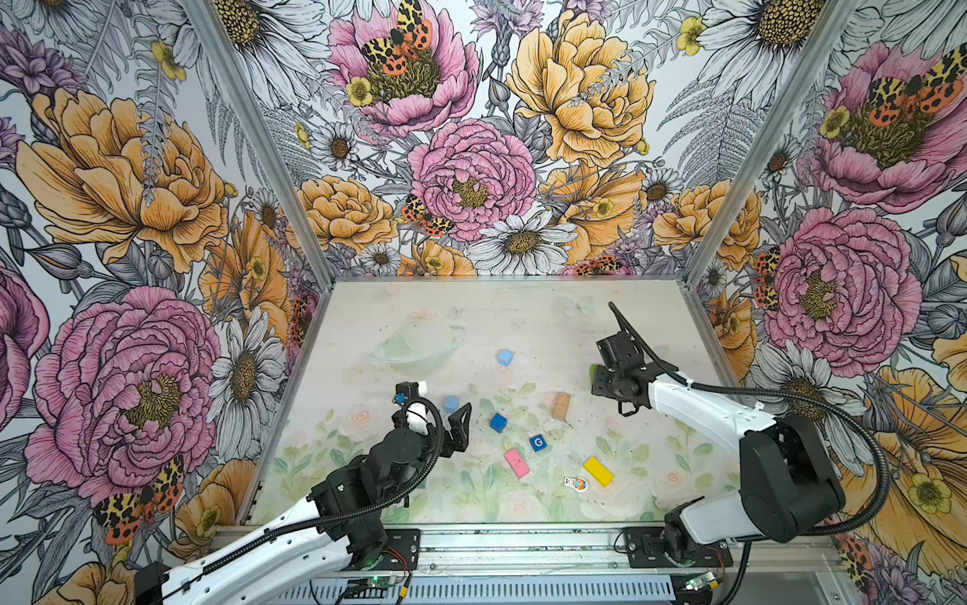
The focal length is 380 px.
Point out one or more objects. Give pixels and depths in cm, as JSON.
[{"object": "pink rectangular block", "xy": [514, 458], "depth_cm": 86.4}, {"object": "yellow rectangular block", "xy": [593, 462], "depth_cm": 85.8}, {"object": "dark blue cube", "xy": [497, 422], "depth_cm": 91.3}, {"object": "blue letter G block", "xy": [537, 442], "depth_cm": 88.3}]
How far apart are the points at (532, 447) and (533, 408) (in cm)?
9.8
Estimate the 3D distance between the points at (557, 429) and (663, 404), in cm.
35.4
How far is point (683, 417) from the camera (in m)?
0.583
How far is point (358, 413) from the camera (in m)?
0.943
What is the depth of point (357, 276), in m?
1.281
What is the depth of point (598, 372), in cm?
83.6
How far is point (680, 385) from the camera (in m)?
0.596
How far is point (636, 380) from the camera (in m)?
0.655
